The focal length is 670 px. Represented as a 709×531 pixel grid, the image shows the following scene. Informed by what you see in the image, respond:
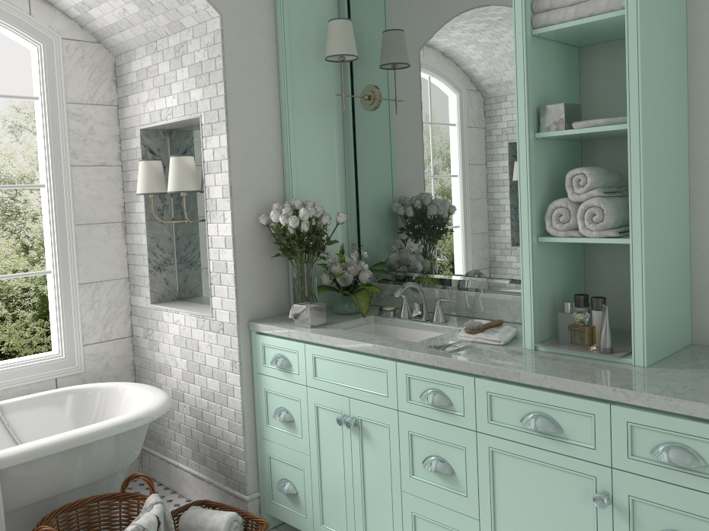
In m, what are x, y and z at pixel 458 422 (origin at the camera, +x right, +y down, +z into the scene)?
(0.41, 0.61, 2.68)

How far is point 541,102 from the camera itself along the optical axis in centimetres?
269

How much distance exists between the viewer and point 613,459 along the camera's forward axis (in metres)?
2.23

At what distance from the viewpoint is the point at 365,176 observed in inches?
153

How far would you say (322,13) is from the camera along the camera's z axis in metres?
3.81

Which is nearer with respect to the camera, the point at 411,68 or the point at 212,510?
the point at 212,510

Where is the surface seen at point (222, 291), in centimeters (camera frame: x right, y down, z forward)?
(-71, 14, 364)

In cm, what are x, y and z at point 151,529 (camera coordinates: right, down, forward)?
(-82, 106, 278)

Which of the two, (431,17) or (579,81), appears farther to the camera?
(431,17)

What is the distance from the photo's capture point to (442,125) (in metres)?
3.46

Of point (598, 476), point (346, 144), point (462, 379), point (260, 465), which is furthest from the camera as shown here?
point (346, 144)

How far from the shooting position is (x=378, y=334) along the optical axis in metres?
3.63

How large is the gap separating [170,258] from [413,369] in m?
2.12

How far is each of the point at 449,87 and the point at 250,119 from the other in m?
1.06

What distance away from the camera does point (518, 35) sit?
103 inches

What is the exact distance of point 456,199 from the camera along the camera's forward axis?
345 cm

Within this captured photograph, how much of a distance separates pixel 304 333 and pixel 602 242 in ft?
4.81

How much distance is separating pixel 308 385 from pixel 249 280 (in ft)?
2.22

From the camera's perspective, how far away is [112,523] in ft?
10.3

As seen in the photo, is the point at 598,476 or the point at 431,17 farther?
the point at 431,17

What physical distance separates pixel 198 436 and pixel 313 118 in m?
1.96

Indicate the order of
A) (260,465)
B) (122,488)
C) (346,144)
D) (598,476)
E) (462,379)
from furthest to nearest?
(346,144), (260,465), (122,488), (462,379), (598,476)

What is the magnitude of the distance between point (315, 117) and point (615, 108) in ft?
5.48
